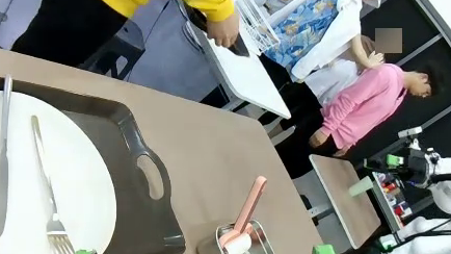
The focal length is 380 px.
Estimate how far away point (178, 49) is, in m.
3.149
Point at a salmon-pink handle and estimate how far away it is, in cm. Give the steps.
Location: (257, 188)
Edge pixels: (237, 233), (263, 177)
Apparent span = √((263 - 237)² + (233 - 177)²) = 62 px
Actual span ≈ 11.0 cm
Depth = focal length × actual span / apparent span = 380 × 11.0 / 62 = 67.4 cm
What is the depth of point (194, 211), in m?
0.700
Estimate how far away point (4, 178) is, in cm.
40.6
